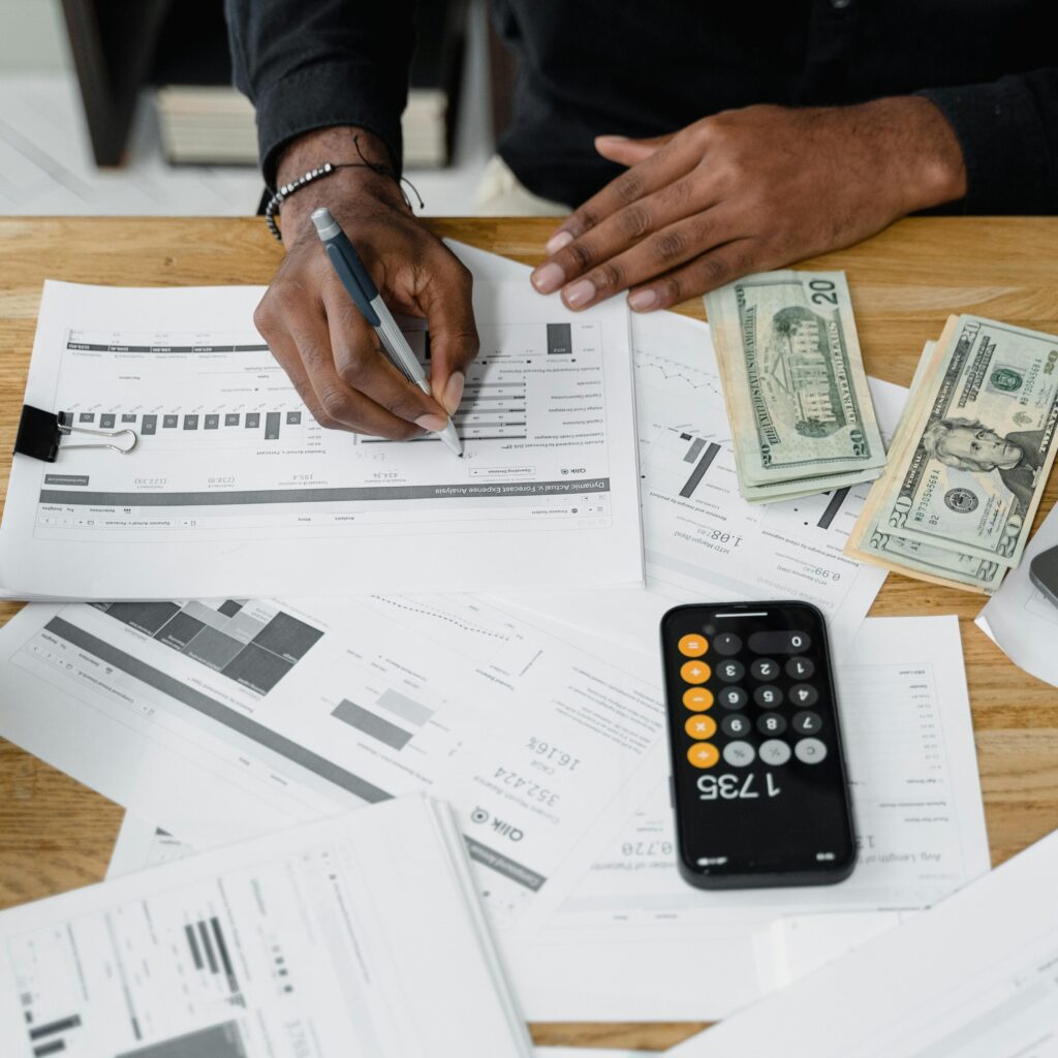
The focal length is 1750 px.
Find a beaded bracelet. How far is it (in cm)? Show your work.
Position in the image: (327, 173)
Edges: (265, 207), (405, 177)
Span in pixels = sqrt((405 - 265)**2 + (207 - 177)**2) = 143 px
Actual span ~ 8.0 cm
Distance from the camera = focal length * actual span / span in pixels = 1750 * 8.0 / 143 = 97.9 cm
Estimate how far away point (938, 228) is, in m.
0.956
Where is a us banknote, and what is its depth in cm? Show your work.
Position in the image: (795, 384)
Edges: (769, 272), (818, 490)
Span in pixels = sqrt((818 - 769)**2 + (490 - 272)**2) = 223 px
Actual span ~ 11.4 cm
Distance from the camera = focal length * actual span / span in pixels = 1750 * 11.4 / 223 = 89.5 cm
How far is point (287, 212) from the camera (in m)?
0.974
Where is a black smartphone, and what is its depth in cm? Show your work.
Position in the image: (754, 746)
Edges: (736, 604), (774, 883)
Span in pixels = sqrt((774 - 736)**2 + (883 - 604)**2) = 282 px
Actual span ~ 12.5 cm
Distance from the camera = focal length * actual span / span in pixels = 1750 * 12.5 / 282 = 77.6 cm
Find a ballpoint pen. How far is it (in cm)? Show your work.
Position in the image: (373, 308)
Edges: (314, 211), (460, 456)
Span in pixels = sqrt((460 - 314)**2 + (456 - 211)**2) = 285 px
Actual span ~ 14.0 cm
Distance from the camera = focal length * actual span / span in pixels = 1750 * 14.0 / 285 = 86.0 cm
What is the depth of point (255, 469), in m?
0.875
